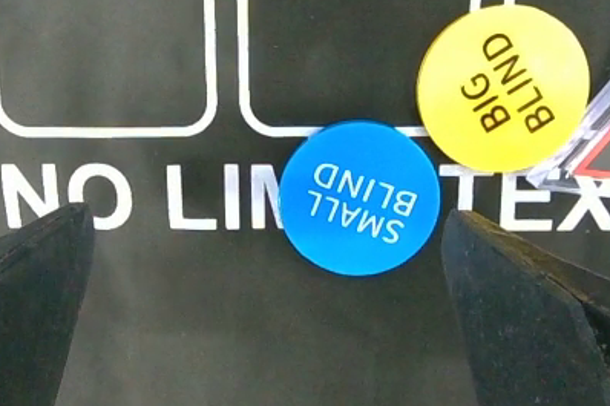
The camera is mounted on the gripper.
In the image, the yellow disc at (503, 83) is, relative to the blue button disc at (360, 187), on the right.
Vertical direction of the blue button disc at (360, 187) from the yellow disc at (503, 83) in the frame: down
